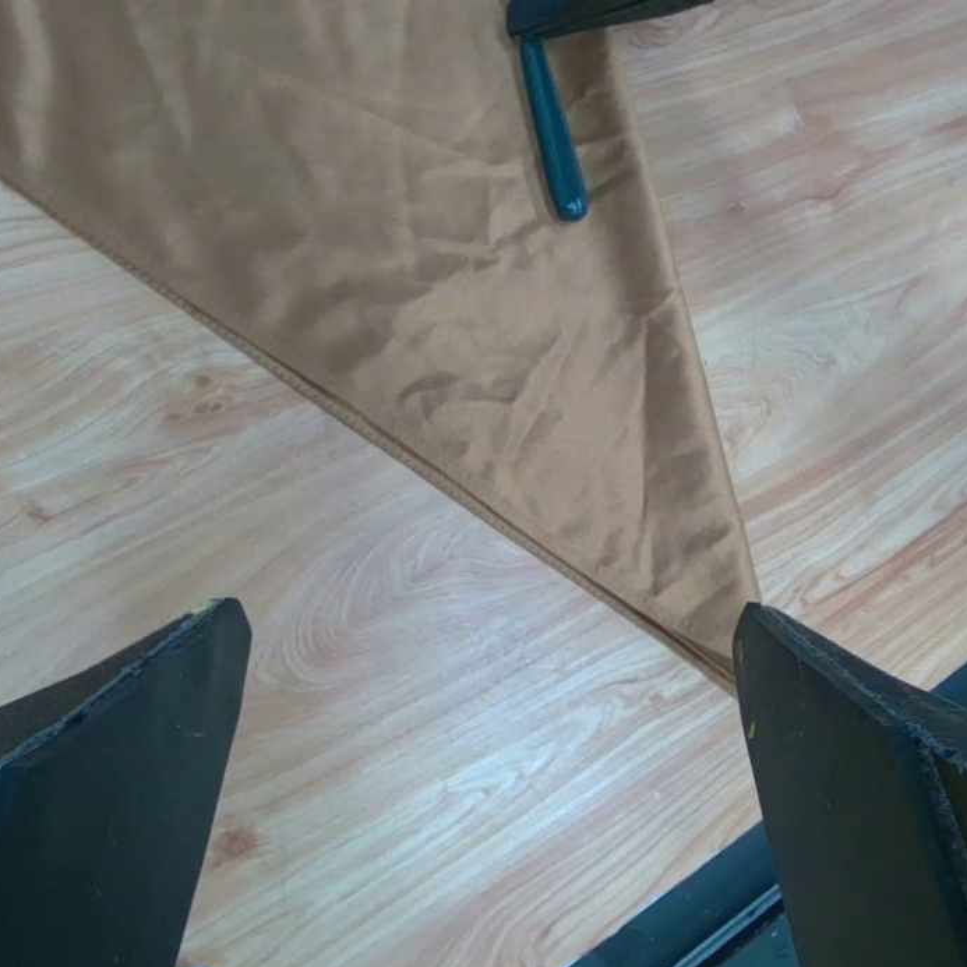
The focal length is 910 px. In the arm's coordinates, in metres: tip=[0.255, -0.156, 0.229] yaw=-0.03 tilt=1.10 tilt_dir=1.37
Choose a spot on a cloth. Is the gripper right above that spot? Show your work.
Cloth: pixel (279, 148)
Where the gripper would land: (315, 661)
Offset right in the picture ≈ -0.026 m
Offset up in the picture ≈ 0.212 m
Picture right, in the arm's axes = (cos(yaw), sin(yaw)) = (cos(-0.03), sin(-0.03)) = (1.000, -0.030)
Picture up, in the arm's axes = (-sin(yaw), cos(yaw)) = (0.030, 1.000)
Move = offset right × picture right + offset up × picture up = -0.026 × (1.000, -0.030) + 0.212 × (0.030, 1.000) = (-0.020, 0.213) m
Goal = tip + move = (0.255, -0.156) + (-0.020, 0.213) = (0.235, 0.057) m
Distance to move = √((-0.020)² + 0.213²) = 0.214 m
Lined up (within 0.02 m)? 0.214 ≥ 0.02, so no
